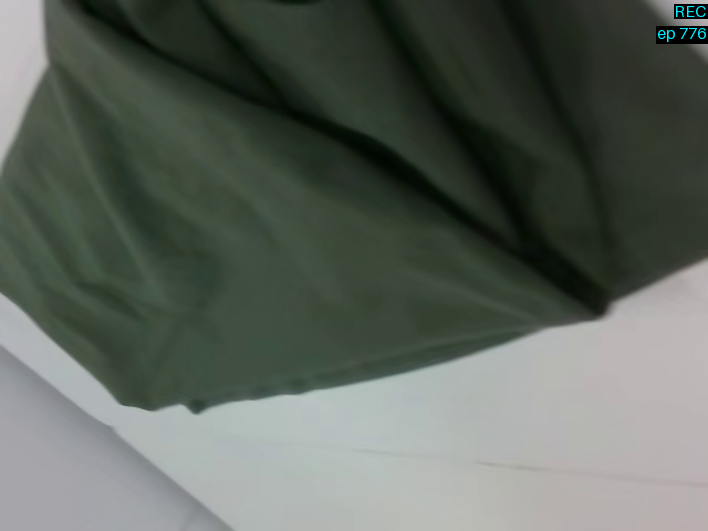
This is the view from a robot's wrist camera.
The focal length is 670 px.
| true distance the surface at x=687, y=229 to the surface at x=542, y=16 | 88 millimetres |
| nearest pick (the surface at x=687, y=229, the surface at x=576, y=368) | the surface at x=687, y=229 |
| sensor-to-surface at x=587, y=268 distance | 249 millimetres |
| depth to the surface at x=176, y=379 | 523 millimetres |
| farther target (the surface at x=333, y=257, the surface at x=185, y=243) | the surface at x=185, y=243 |
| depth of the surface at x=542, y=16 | 190 millimetres |
